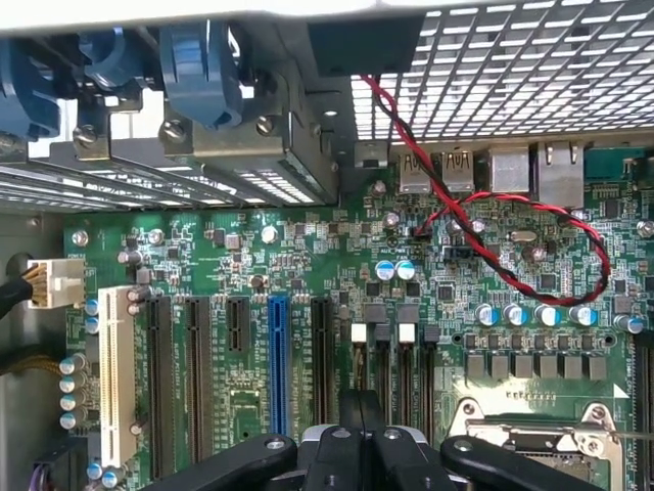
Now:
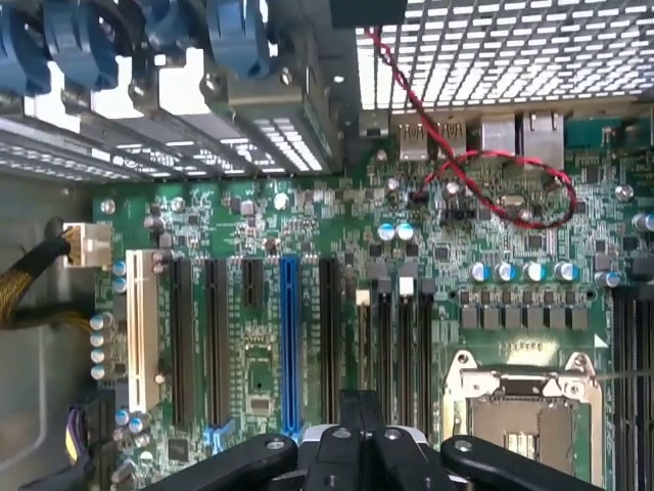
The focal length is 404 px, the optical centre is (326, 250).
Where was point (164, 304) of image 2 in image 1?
[141, 345]
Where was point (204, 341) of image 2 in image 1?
[185, 387]
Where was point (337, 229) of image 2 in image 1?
[331, 266]
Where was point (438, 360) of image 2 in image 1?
[442, 410]
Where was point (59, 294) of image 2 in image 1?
[25, 335]
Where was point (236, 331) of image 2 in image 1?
[220, 376]
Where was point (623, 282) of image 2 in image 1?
[646, 327]
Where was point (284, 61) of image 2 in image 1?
[261, 105]
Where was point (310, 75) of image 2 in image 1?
[293, 119]
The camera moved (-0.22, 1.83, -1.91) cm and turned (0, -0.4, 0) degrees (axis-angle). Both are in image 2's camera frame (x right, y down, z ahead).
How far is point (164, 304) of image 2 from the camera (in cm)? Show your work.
In image 1: (141, 345)
Lens distortion: small
Without the rotation = (141, 345) rotated by (0, 0.4, 0) degrees = (144, 345)
Parallax in y = 345 − 304 = 41 px
Pixels from centre = 345 − 250 = 95 px
Depth = (focal length × move down − pixels from centre × move ahead) ÷ parallax = (404 × 1.83 − 95 × (-1.91)) ÷ 41 = (739.32 − (-181.45)) ÷ 41 = 920.77 ÷ 41 = 22.5 cm
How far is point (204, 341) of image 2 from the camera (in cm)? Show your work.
In image 1: (185, 387)
Lens distortion: small
Without the rotation = (185, 387) rotated by (0, 0.4, 0) degrees = (188, 387)
Parallax in y = 387 − 341 = 46 px
Pixels from centre = 387 − 250 = 137 px
Depth = (focal length × move down − pixels from centre × move ahead) ÷ parallax = (404 × 1.83 − 137 × (-1.91)) ÷ 46 = (739.32 − (-261.67)) ÷ 46 = 1000.99 ÷ 46 = 21.8 cm
